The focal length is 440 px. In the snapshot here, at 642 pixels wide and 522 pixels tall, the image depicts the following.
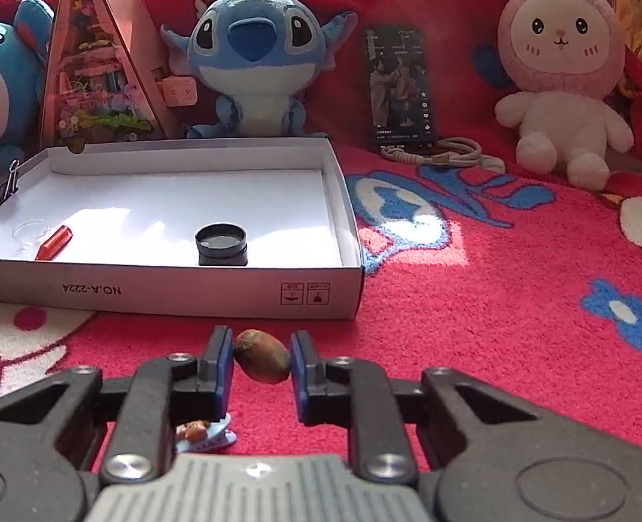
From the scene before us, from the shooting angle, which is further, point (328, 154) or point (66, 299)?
point (328, 154)

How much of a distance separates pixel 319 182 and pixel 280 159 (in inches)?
1.99

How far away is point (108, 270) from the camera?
222 millimetres

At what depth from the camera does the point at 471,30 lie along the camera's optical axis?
498mm

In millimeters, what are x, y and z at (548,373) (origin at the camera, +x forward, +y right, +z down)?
(211, 123, 61)

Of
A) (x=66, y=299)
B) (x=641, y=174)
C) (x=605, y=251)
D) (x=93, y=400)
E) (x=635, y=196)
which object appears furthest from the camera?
(x=641, y=174)

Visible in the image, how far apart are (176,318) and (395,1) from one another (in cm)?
46.3

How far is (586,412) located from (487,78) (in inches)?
18.09

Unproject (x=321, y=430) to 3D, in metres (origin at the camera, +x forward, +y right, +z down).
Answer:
(0.187, 0.002, 0.074)

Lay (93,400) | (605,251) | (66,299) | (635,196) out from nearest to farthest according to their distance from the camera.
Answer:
(93,400), (66,299), (605,251), (635,196)

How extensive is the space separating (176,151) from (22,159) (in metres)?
0.22

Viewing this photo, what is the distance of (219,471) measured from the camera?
56mm

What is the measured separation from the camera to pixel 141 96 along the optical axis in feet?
1.40

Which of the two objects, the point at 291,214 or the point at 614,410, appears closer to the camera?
the point at 614,410

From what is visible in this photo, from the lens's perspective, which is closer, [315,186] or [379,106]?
[315,186]

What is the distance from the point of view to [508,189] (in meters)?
0.41

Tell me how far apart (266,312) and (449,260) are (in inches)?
5.38

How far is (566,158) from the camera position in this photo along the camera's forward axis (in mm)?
443

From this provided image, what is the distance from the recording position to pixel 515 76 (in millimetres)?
476

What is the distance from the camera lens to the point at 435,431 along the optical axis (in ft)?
0.27

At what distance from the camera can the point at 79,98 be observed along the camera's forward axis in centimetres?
43.5

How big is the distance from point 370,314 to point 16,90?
466 millimetres

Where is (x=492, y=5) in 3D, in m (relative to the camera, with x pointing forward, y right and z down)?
(0.481, 0.235, -0.323)
